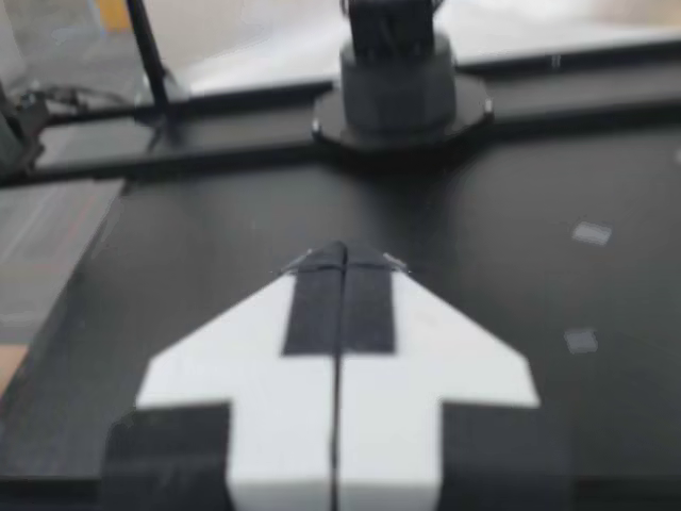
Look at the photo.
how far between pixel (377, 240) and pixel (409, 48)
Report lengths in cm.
About 22.1 centimeters, straight-line.
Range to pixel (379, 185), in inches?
Maybe 27.6 inches.
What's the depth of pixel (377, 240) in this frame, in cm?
Maybe 62.1 centimeters.
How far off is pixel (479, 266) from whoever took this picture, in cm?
Estimated at 56.7 centimeters.
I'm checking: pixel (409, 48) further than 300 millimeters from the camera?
yes
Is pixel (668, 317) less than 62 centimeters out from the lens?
yes
